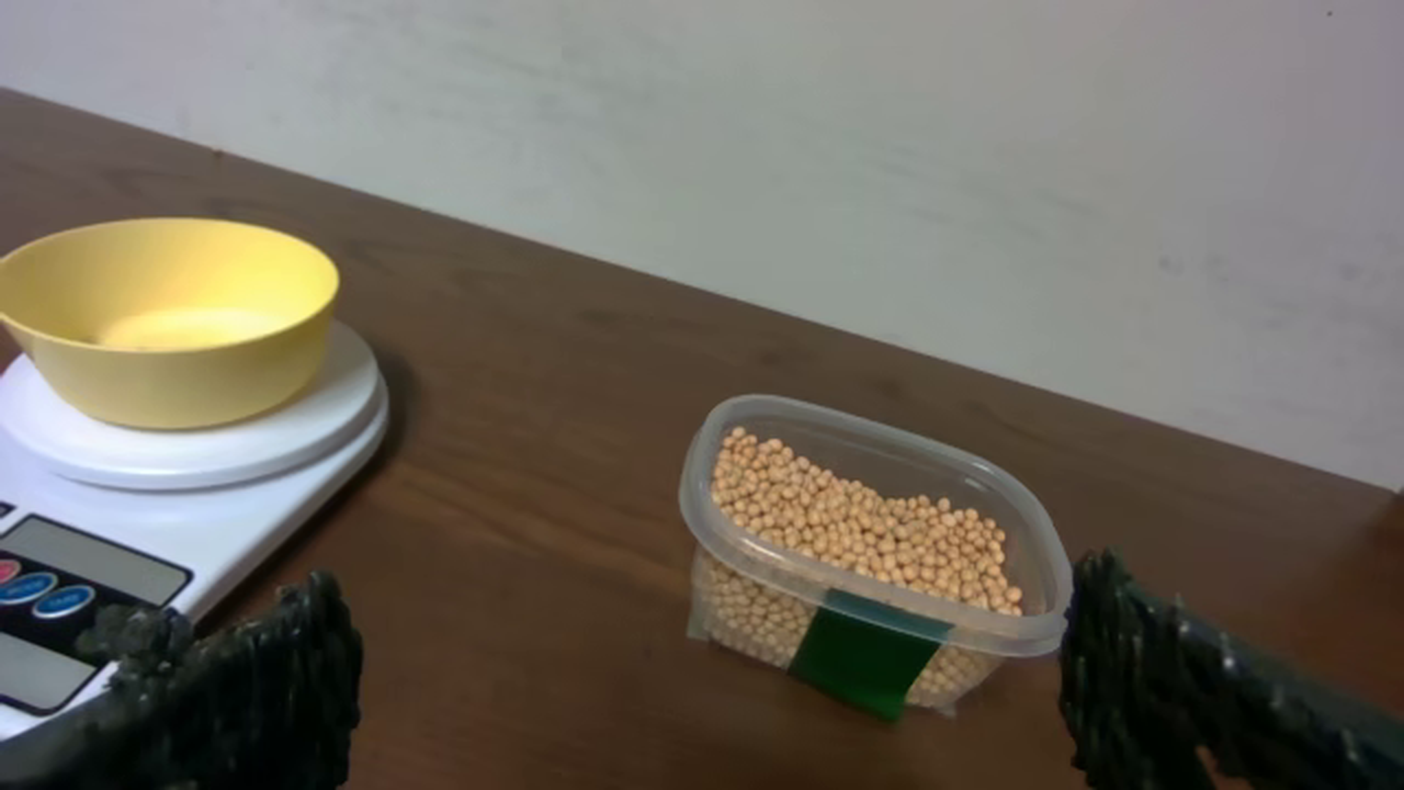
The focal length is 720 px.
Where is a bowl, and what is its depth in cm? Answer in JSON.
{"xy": [167, 312], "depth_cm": 33.2}
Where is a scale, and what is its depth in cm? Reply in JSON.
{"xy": [200, 442], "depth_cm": 27.9}
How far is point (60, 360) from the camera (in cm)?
24.5
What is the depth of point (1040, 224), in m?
0.543
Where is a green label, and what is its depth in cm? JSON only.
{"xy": [861, 657], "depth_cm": 27.5}
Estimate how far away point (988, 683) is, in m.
0.312
